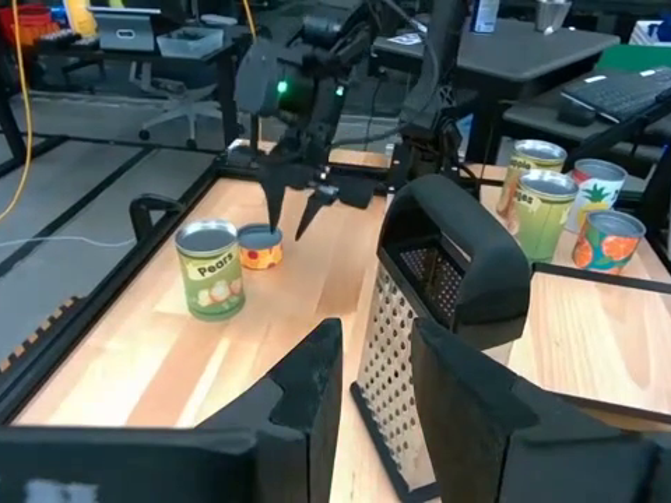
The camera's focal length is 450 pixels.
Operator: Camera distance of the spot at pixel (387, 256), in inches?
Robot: Roughly 13.0 in.
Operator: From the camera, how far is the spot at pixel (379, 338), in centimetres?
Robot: 36.6 cm, roughly.
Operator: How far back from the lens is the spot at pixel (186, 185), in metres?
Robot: About 2.475 m from the camera.
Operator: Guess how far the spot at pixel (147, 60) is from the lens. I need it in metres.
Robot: Roughly 1.853 m.
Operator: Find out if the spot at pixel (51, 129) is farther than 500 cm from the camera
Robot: No.
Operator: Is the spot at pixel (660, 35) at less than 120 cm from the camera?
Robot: No.
